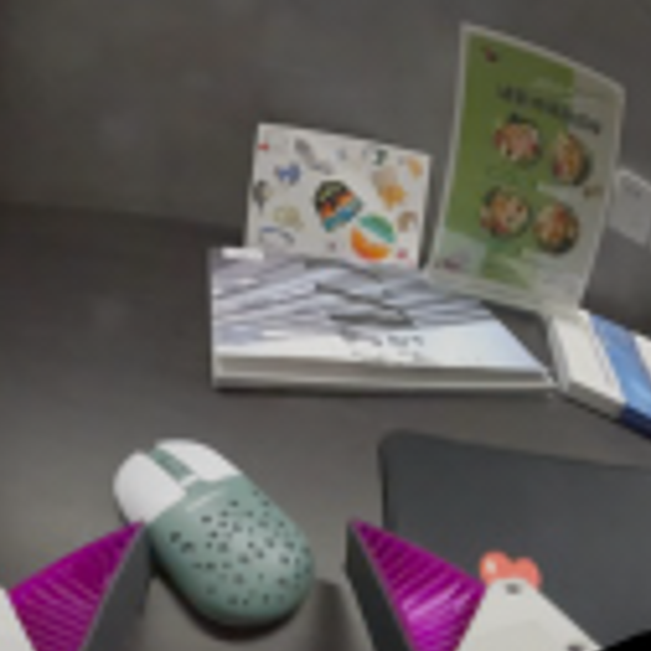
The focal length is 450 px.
Relative to the camera, is point x=209, y=281 farther off than point x=69, y=529? Return a boolean. Answer: True
How far does point x=49, y=100 lie from the point of view of this shot? (in inches) No need to be exact. Leave out the unit. Answer: 20
Report the depth value at point x=178, y=343. (in inches) No need to be exact. Leave out the unit. Answer: 13
Judging from the image, how far is point x=49, y=100 from point x=576, y=224? (in inches) No need to be exact. Leave out the unit. Answer: 28
Please report the distance between the lens and point x=400, y=317. (in inches) No need to be exact. Leave out the unit. Answer: 17
Report the point-to-point distance between point x=69, y=529 and point x=178, y=343. (in inches) No need to be exact. Leave out the unit. Answer: 7
